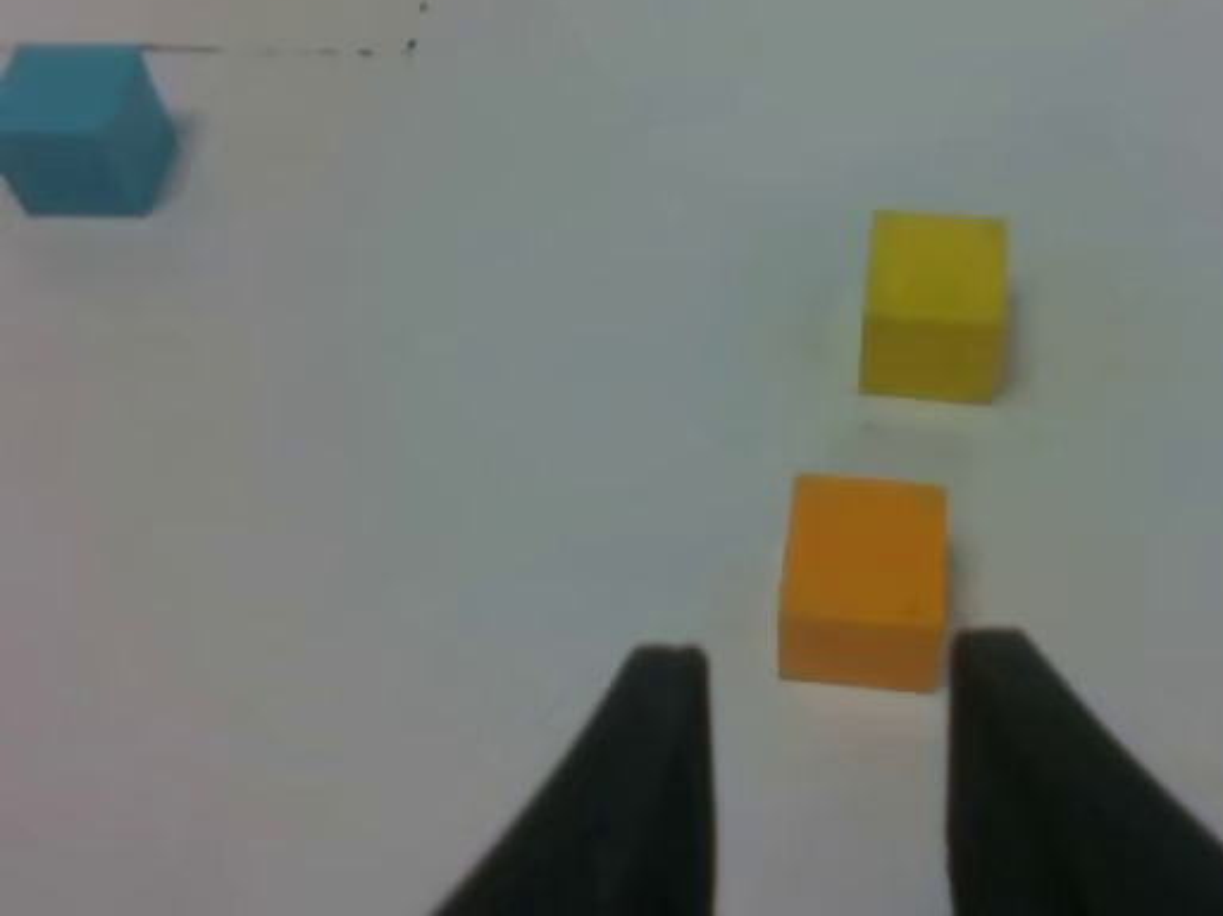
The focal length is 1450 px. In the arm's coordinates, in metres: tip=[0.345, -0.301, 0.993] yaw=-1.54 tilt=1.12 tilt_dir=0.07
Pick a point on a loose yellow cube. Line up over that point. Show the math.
Loose yellow cube: pixel (933, 304)
Where the gripper would land: below the picture
Error right in the picture ≈ 0.040 m
Error up in the picture ≈ 0.224 m
Picture right, in the arm's axes = (cos(yaw), sin(yaw)) = (cos(-1.54), sin(-1.54)) = (0.031, -1.000)
Picture up, in the arm's axes = (-sin(yaw), cos(yaw)) = (1.000, 0.031)
Move = error right × picture right + error up × picture up = 0.040 × (0.031, -1.000) + 0.224 × (1.000, 0.031) = (0.225, -0.033) m
Target = tip + move = (0.345, -0.301) + (0.225, -0.033) = (0.570, -0.334) m
Distance to move = √(0.225² + (-0.033)²) = 0.227 m
Lined up to begin with (within 0.02 m)? 0.227 ≥ 0.02, so no
